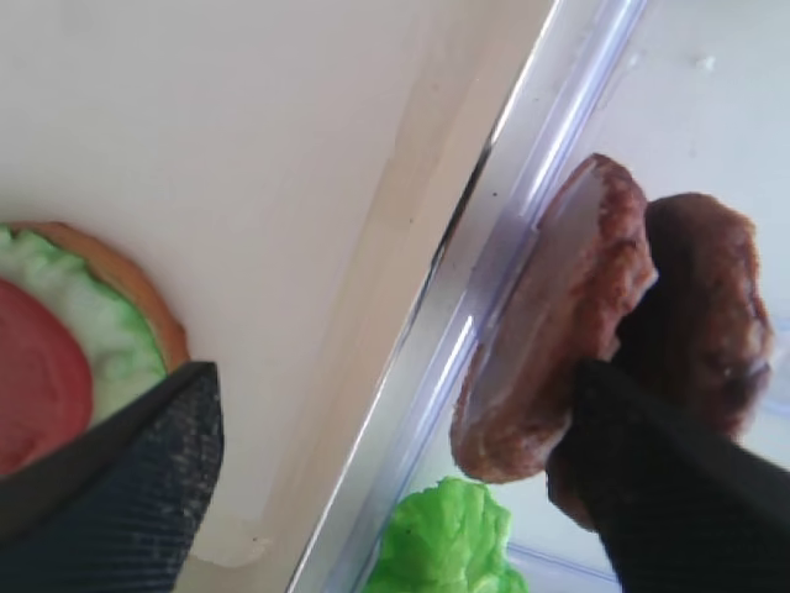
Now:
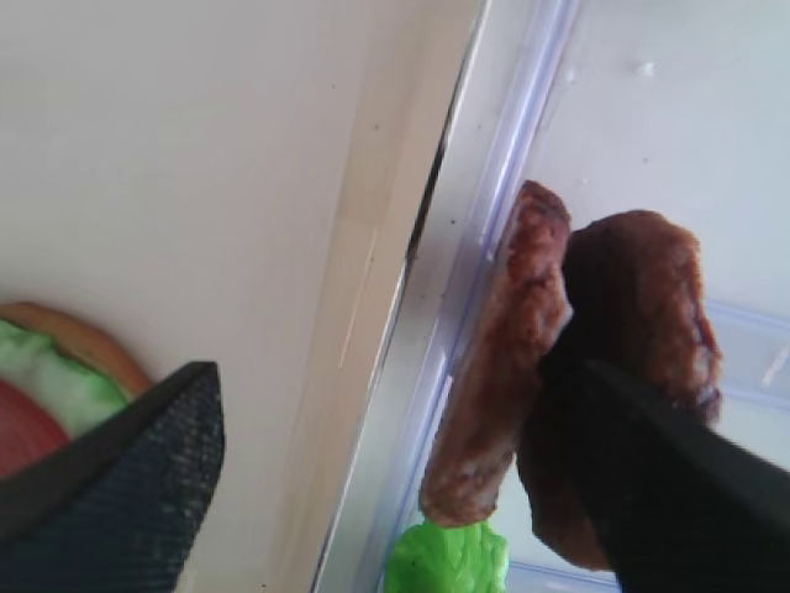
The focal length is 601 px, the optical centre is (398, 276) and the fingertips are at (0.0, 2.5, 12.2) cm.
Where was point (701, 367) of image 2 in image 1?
[755, 340]
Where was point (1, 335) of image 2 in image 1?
[36, 250]
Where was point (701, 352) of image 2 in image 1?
[756, 326]
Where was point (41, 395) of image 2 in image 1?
[67, 315]
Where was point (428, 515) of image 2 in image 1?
[476, 468]
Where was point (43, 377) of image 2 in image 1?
[72, 297]
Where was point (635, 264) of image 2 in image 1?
[692, 242]
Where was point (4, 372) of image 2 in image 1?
[33, 288]
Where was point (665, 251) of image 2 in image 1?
[723, 231]
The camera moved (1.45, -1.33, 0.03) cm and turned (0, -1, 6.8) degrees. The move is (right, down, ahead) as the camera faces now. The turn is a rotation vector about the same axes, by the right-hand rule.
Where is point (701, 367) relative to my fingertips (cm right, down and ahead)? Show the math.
In image 1: (755, 340)
Lens distortion: small
With the camera's turn undone = (755, 340) rotated by (0, 1, -6.8) degrees = (774, 297)
Parallax in x = 774 − 701 = 73 px
Pixels from centre = 774 − 398 = 376 px
Depth = (focal length × move right − pixels from centre × move ahead) ÷ parallax = (601 × 1.45 − 376 × 0.03) ÷ 73 = (871.45 − 11.28) ÷ 73 = 860.17 ÷ 73 = 11.8 cm
Right of the camera = (x − centre x) × depth ÷ focal length = (701 − 398) × 11.8 ÷ 601 = 5.9 cm
Down from the camera = (y − centre y) × depth ÷ focal length = (367 − 276) × 11.8 ÷ 601 = 1.8 cm
From the fingertips = (right, down, depth) − fingertips = (5.9, 1.8, 11.8) − (0.0, 2.5, 12.2) = (5.9, -0.7, -0.4) cm
Between the fingers? no
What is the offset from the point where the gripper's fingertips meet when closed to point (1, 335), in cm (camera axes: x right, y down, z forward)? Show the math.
In image 1: (36, 250)
Lens distortion: small
With the camera's turn undone = (36, 250) rotated by (0, 1, -6.8) degrees = (50, 292)
Parallax in x = 50 − 1 = 49 px
Pixels from centre = 50 − 398 = -348 px
Depth = (focal length × move right − pixels from centre × move ahead) ÷ parallax = (601 × 1.45 − (-348) × 0.03) ÷ 49 = (871.45 − (-10.44)) ÷ 49 = 881.89 ÷ 49 = 18.0 cm
Right of the camera ≈ -11.7 cm
Down from the camera ≈ 1.7 cm
From the fingertips = (right, down, depth) − fingertips = (-11.7, 1.7, 18.0) − (0.0, 2.5, 12.2) = (-11.7, -0.8, 5.8) cm
Between the fingers? no
